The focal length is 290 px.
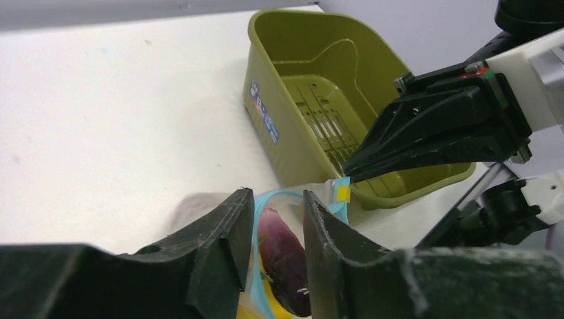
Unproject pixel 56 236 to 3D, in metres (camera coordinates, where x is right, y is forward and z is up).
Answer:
(-0.284, 0.354, -0.091)

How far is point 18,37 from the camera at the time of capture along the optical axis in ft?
1.620

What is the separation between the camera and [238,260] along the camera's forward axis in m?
0.118

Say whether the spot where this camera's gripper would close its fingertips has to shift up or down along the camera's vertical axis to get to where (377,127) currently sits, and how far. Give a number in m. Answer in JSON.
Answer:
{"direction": "up", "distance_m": 0.050}

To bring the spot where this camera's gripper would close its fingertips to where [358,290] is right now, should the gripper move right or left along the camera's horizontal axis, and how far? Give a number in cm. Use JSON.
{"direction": "right", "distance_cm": 1.7}

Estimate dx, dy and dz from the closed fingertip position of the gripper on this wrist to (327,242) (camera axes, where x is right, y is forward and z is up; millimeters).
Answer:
(16, -68, -6)

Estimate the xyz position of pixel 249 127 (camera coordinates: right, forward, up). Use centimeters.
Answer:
(-6.8, 54.5, 6.6)

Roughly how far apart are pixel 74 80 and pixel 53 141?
12.8cm

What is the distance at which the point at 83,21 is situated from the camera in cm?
56.7

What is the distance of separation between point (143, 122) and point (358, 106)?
0.428 metres

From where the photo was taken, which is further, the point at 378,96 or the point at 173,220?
the point at 378,96

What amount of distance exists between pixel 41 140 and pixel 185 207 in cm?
22.7

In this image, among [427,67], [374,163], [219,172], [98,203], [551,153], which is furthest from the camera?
[427,67]

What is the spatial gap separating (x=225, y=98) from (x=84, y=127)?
0.240 meters

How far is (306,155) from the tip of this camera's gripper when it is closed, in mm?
221

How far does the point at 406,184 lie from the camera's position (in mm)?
551

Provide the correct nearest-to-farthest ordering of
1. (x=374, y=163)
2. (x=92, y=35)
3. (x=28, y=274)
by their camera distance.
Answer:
(x=28, y=274), (x=374, y=163), (x=92, y=35)

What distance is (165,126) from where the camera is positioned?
489 millimetres

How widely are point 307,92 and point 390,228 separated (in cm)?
32.6

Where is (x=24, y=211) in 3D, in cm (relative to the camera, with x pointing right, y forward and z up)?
(-32.7, 35.7, -6.1)

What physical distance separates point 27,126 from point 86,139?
0.079m

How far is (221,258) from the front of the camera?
3.73 inches

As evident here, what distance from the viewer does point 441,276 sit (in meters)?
0.032

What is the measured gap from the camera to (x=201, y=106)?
0.537 metres

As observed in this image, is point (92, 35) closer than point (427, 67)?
Yes

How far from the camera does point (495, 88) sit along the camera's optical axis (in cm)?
18.0

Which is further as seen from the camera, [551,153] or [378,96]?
[551,153]
